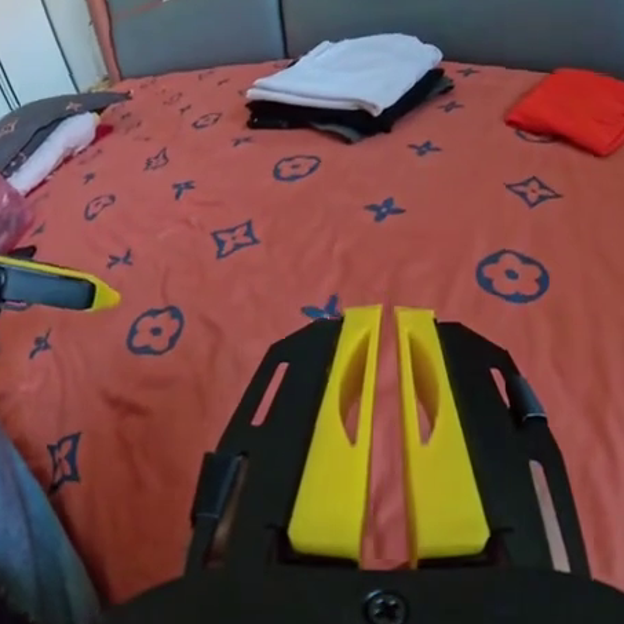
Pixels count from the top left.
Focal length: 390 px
Checking: how far is the spot at pixel 280,480 from the spot at pixel 495,591? Answer in centimeters.
It comes to 4.3cm.

Report the depth difference of the spot at pixel 238,525 with respect to the spot at pixel 495,591. Answer in centimeters.
2.1cm.

i need the depth for the spot at pixel 475,442
Answer in centimeters.
Its depth is about 7.1cm.

So how far away from us is the spot at pixel 288,510 in this picture? Answer in centimeters.
It's about 6.5cm away.

